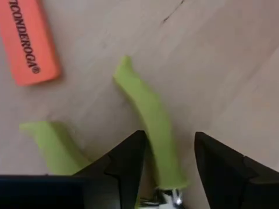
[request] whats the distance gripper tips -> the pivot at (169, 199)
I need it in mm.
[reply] 33 millimetres.
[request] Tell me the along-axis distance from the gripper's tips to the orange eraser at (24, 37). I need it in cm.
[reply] 0.6 centimetres.
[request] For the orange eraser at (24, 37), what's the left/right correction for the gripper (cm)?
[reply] 7.6 centimetres to the left.
